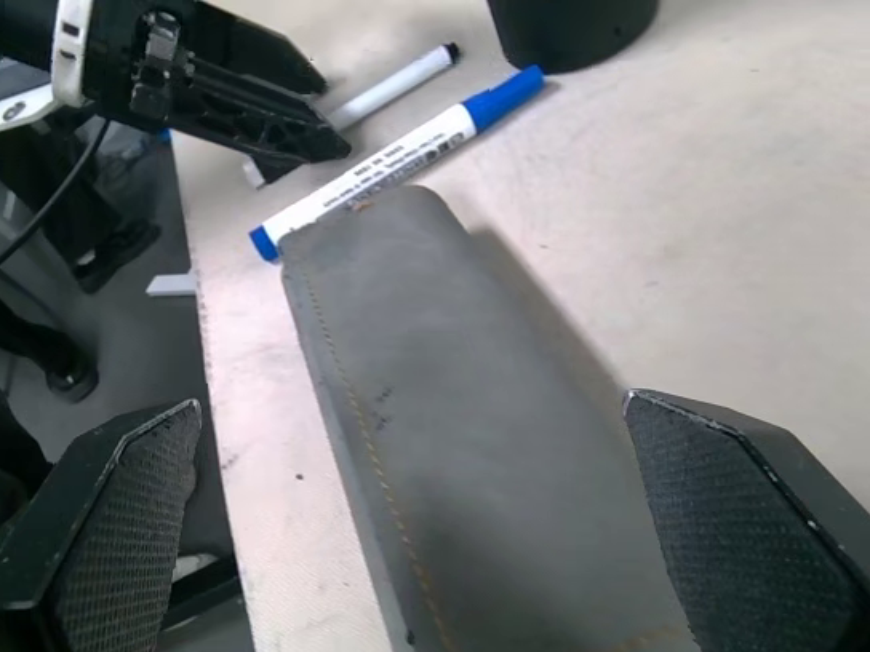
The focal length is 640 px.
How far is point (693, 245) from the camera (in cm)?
17.8
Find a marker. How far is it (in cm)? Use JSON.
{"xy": [469, 119], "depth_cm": 24.3}
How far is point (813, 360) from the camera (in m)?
0.145
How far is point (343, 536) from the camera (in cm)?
17.0
